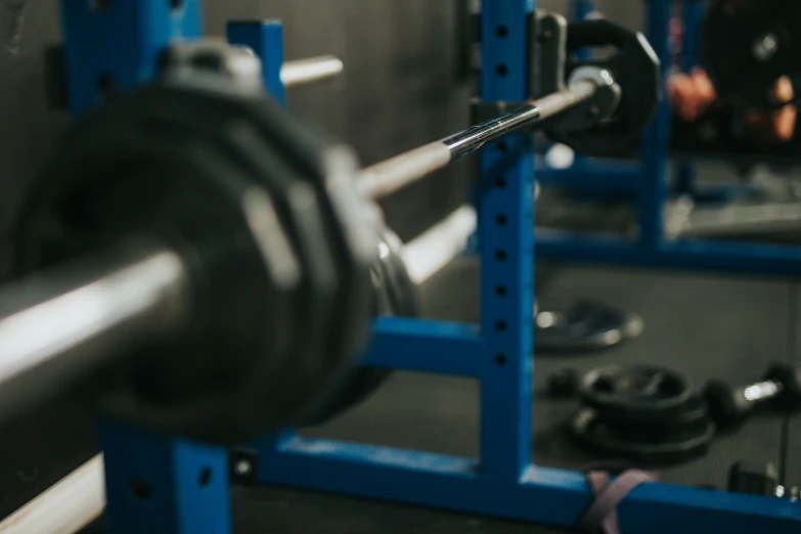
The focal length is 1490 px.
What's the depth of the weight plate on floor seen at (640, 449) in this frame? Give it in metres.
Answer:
2.85 m
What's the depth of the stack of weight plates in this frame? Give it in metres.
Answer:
2.85 m
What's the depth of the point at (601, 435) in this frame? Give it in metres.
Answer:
2.95 m
